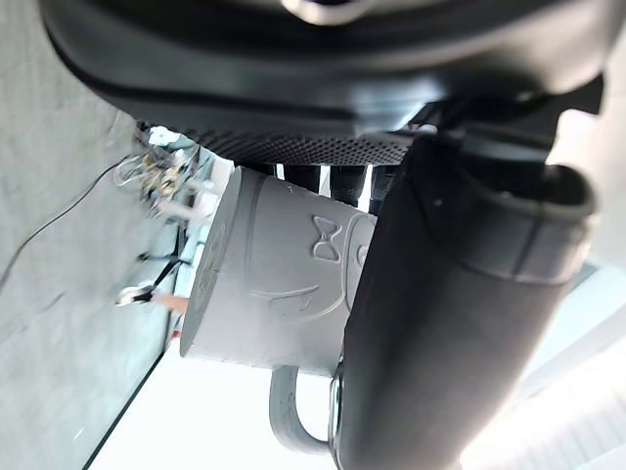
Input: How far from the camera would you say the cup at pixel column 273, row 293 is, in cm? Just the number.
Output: 8.9
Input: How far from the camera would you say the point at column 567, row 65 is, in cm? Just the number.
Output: 4.0
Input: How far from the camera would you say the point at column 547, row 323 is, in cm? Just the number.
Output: 4.9
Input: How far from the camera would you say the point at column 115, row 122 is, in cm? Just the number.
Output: 122.4
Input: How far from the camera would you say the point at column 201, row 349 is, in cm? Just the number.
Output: 8.9
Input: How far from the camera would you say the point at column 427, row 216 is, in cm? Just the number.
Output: 4.8
